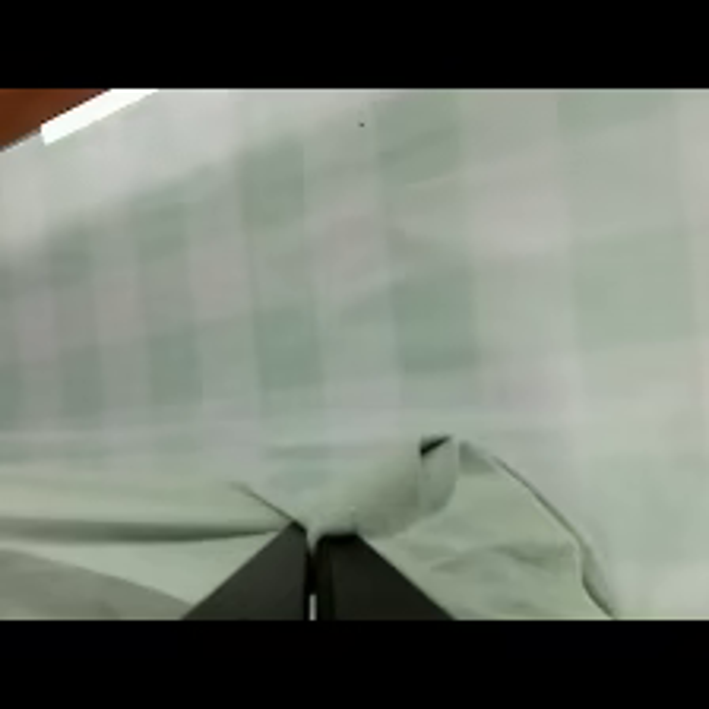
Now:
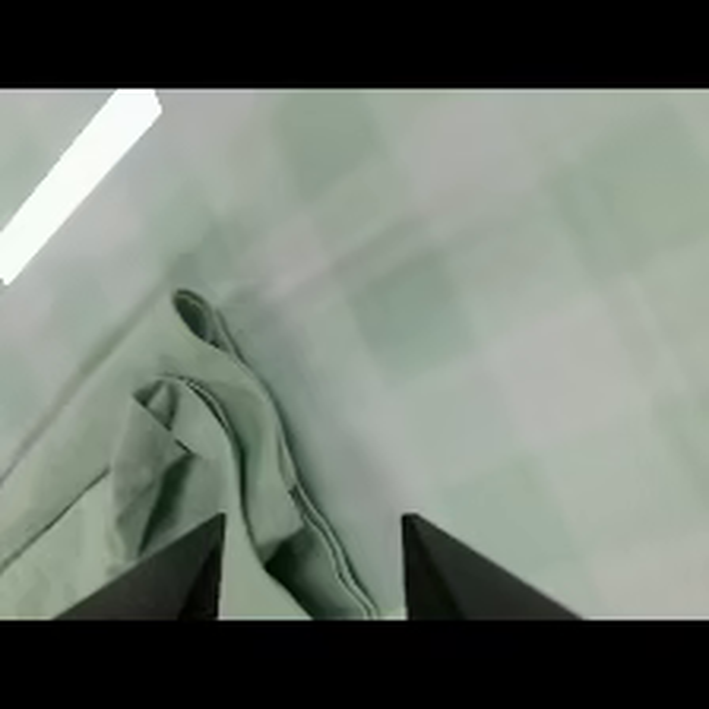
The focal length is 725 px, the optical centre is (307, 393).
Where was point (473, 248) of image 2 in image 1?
out of view
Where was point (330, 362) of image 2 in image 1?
out of view
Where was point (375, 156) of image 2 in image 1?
out of view
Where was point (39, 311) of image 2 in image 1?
[329, 275]
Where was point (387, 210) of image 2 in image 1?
out of view
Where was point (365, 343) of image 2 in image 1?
out of view
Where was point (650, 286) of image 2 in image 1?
out of view
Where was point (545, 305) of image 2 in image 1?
out of view
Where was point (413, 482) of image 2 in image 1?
out of view
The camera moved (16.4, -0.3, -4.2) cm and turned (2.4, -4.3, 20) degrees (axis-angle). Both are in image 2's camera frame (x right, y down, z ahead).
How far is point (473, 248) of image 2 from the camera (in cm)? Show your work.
Match in image 1: out of view, so can't triangulate
Estimated depth ≈ 25.1 cm
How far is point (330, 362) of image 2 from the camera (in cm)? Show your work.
Match in image 1: out of view, so can't triangulate
Estimated depth ≈ 29.5 cm
